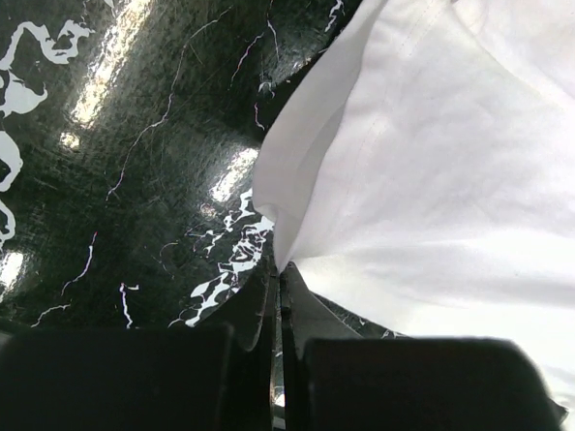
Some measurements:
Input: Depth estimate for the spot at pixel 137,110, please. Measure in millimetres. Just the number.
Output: 174
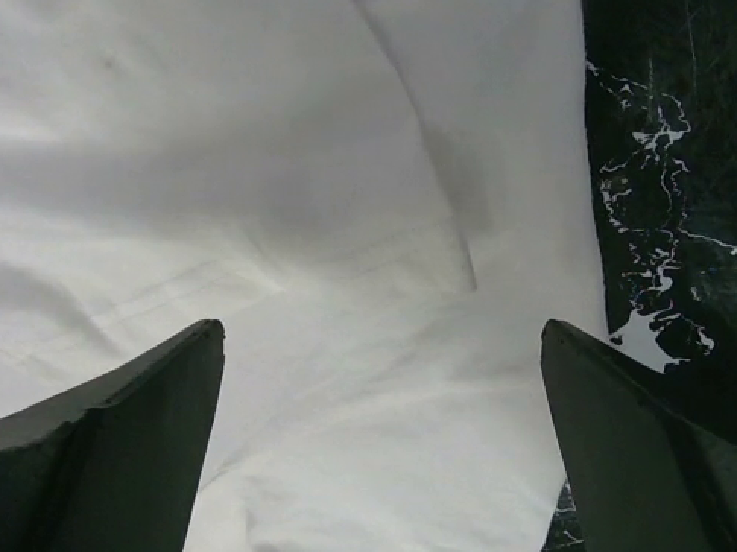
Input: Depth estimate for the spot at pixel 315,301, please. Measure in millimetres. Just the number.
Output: 189
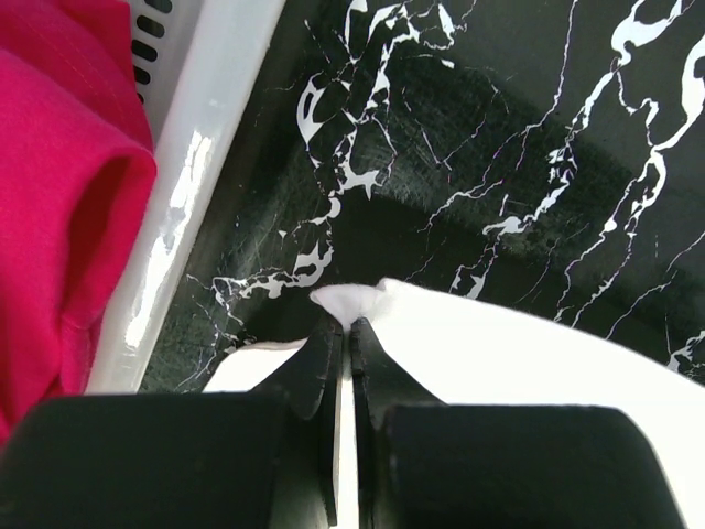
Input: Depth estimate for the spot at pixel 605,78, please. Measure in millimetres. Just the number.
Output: 198
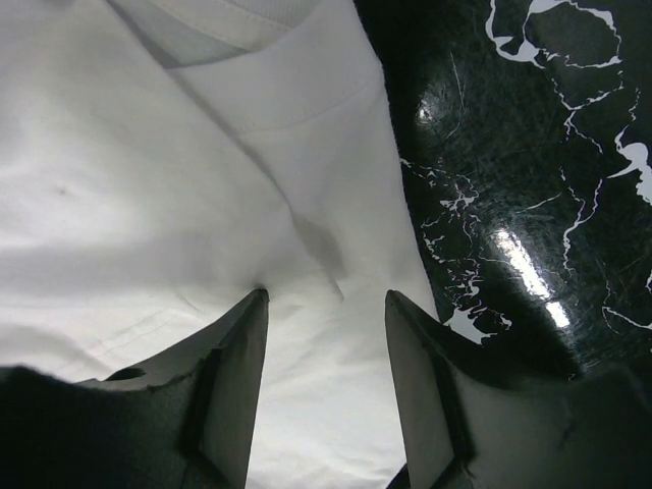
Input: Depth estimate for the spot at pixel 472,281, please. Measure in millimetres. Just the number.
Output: 168
